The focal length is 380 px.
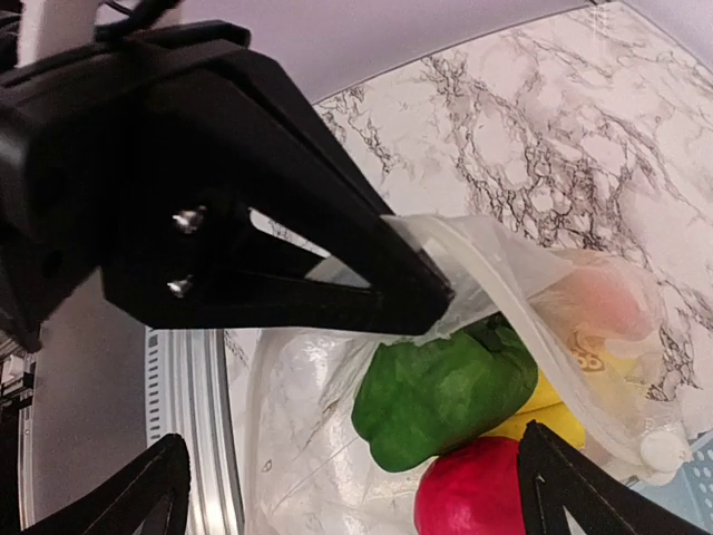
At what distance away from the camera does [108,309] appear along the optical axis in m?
0.528

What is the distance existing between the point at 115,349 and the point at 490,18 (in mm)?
781

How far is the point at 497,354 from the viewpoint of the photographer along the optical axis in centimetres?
14.2

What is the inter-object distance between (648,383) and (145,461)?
1.090ft

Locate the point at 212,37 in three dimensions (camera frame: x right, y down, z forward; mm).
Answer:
(-40, -67, 95)

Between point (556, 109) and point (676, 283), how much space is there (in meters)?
0.234

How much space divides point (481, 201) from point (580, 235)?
10.4cm

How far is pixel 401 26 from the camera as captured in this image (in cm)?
51.6

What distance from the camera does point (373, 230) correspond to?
7.9cm

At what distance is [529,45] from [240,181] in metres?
0.537

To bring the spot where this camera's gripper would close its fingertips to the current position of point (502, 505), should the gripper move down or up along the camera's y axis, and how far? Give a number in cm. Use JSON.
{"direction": "down", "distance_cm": 4.9}

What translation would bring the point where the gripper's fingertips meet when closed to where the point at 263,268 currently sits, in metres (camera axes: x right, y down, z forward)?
(-0.024, -0.051, 0.010)

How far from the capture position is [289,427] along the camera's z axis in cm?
33.7

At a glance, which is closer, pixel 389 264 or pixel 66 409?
pixel 389 264

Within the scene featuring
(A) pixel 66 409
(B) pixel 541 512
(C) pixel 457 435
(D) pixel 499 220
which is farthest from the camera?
(A) pixel 66 409

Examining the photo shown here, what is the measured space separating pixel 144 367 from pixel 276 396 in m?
0.217

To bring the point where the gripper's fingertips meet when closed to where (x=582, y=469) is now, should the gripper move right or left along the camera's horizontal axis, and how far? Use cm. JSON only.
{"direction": "right", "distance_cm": 5.1}

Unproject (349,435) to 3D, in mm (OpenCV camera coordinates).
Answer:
(1, 148, 312)

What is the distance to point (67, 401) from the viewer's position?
484mm

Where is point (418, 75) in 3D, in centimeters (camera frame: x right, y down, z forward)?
(9.7, -26.1, 48.0)

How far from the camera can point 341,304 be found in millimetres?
94

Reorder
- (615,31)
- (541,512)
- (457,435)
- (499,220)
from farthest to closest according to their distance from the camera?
(615,31) > (499,220) > (457,435) > (541,512)

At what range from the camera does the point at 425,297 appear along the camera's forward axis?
0.089 meters

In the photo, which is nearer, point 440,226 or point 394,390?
point 440,226

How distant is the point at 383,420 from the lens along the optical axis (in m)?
0.161

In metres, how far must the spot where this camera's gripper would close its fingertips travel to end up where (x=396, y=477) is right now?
0.229

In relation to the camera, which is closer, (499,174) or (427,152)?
(499,174)
